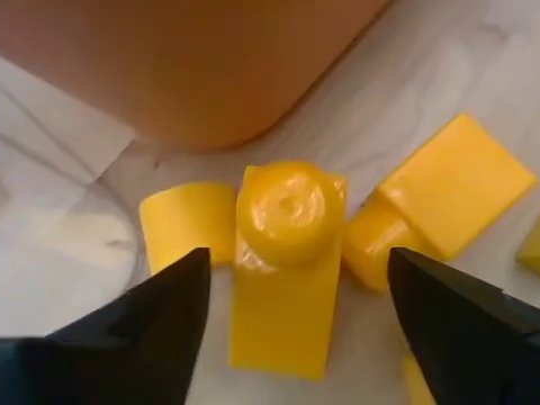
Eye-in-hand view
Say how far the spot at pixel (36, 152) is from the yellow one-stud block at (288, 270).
About 13.0 centimetres.
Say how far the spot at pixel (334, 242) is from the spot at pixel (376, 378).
About 6.6 centimetres.
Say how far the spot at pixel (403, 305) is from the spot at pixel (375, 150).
About 7.0 centimetres.
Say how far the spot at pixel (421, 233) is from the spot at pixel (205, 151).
About 9.0 centimetres.
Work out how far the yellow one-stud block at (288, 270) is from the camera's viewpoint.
Its depth is about 10.0 centimetres.
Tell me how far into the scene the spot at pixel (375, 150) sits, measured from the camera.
Maybe 14.7 centimetres.
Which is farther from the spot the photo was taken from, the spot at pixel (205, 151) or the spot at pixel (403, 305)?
The spot at pixel (205, 151) lies farther out.
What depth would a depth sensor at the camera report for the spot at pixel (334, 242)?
9.7 centimetres or so.
